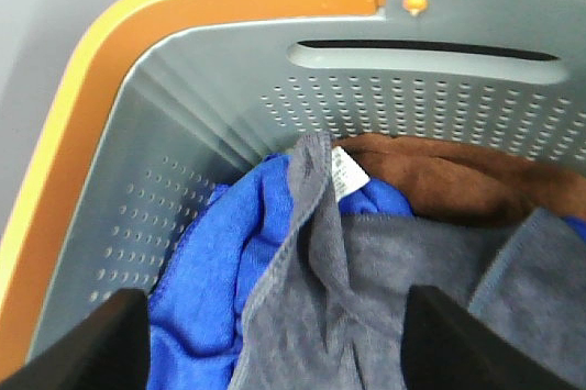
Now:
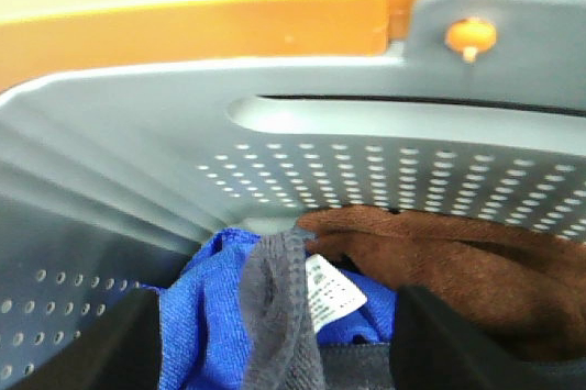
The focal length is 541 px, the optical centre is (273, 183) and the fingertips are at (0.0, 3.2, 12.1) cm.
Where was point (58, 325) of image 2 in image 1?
[170, 198]
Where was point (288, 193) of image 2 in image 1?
[320, 123]
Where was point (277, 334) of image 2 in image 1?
[313, 190]
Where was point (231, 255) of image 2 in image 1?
[280, 160]
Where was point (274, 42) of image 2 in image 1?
[314, 7]
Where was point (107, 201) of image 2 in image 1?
[204, 120]
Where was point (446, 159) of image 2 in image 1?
[420, 87]
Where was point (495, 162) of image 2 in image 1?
[449, 87]
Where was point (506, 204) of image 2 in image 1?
[466, 126]
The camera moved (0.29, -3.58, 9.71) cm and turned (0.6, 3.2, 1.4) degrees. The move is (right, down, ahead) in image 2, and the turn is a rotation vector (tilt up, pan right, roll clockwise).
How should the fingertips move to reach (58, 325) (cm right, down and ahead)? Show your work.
Match in image 1: (170, 198)
Lens distortion: small
Without the rotation = (170, 198) rotated by (-0.6, -3.2, -1.4) degrees = (139, 207)
Disparity in y = 207 - 325 = -118 px
Pixels from centre = 207 - 183 = 24 px
Depth = (focal length × move down - pixels from centre × move ahead) / disparity = (541 × (-3.58) - 24 × 9.71) / (-118) = (-1936.78 - 233.04) / (-118) = -2169.82 / (-118) = 18.4 cm
Right of the camera = (x - centre x) × depth / focal length = (58 - 273) × 18.4 / 541 = -7.3 cm
Down from the camera = (y - centre y) × depth / focal length = (325 - 183) × 18.4 / 541 = 4.8 cm
From the fingertips = (right, down, depth) - fingertips = (-7.3, 4.8, 18.4) - (0.0, 3.2, 12.1) = (-7.3, 1.6, 6.3) cm
Between the fingers? no
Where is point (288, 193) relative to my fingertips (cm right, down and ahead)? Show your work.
Match in image 1: (320, 123)
Lens distortion: small
Without the rotation = (320, 123) rotated by (-0.6, -3.2, -1.4) degrees = (288, 128)
Disparity in y = 128 - 193 = -65 px
Pixels from centre = 128 - 183 = -55 px
Depth = (focal length × move down - pixels from centre × move ahead) / disparity = (541 × (-3.58) - (-55) × 9.71) / (-65) = (-1936.78 - (-534.05)) / (-65) = -1402.73 / (-65) = 21.6 cm
Right of the camera = (x - centre x) × depth / focal length = (288 - 273) × 21.6 / 541 = 0.6 cm
Down from the camera = (y - centre y) × depth / focal length = (193 - 183) × 21.6 / 541 = 0.4 cm
From the fingertips = (right, down, depth) - fingertips = (0.6, 0.4, 21.6) - (0.0, 3.2, 12.1) = (0.6, -2.8, 9.5) cm
Between the fingers? no
